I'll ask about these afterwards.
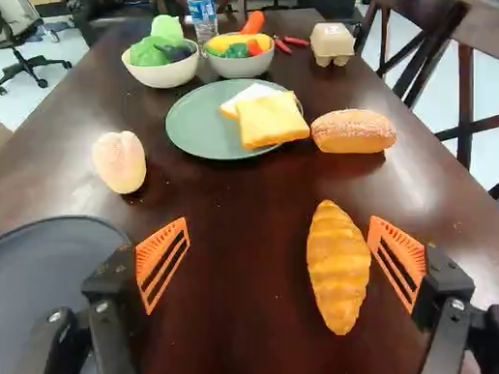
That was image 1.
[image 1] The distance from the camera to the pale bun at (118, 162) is 311 mm.
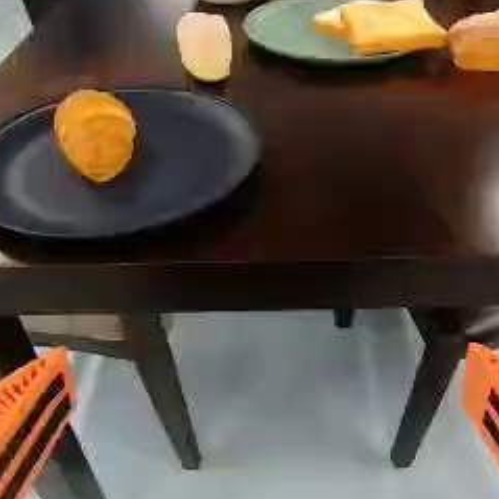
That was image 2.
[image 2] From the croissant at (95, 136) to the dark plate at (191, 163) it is 81 mm.
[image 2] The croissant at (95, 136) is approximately 66 mm in width.
